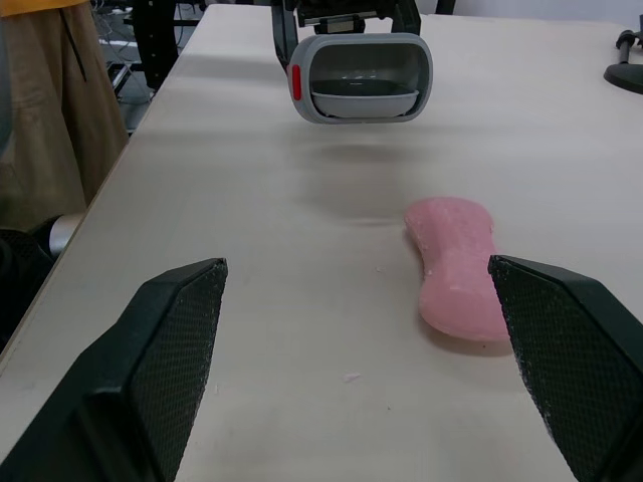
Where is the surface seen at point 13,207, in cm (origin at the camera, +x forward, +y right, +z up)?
(54.7, -43.7, 4.9)

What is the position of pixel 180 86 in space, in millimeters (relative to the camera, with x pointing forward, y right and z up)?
(393, -145, 156)

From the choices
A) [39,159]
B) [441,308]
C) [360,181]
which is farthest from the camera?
[39,159]

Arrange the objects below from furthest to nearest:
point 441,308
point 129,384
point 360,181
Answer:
point 360,181 → point 441,308 → point 129,384

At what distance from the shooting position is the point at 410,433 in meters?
0.121

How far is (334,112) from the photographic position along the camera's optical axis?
0.208m

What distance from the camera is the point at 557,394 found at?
0.075m

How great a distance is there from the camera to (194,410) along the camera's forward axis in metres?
0.078

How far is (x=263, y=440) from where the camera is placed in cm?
11.3

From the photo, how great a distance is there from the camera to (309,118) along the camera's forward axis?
0.214 meters

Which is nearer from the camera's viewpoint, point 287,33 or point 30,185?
point 287,33

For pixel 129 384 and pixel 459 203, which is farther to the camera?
pixel 459 203

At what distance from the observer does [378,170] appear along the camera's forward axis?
9.97 inches

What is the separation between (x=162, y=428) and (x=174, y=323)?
0.055 feet

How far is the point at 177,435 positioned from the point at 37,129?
0.631 m

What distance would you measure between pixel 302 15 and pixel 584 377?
0.886 feet

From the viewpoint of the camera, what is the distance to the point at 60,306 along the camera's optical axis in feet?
0.515

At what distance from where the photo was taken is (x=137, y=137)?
0.292 metres

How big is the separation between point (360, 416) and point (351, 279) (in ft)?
0.209

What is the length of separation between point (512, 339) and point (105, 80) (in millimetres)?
777

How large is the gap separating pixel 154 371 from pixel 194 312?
18mm

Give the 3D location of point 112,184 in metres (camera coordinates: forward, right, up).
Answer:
(0.234, -0.127, 0.035)

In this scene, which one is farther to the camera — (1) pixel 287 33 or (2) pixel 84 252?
(1) pixel 287 33
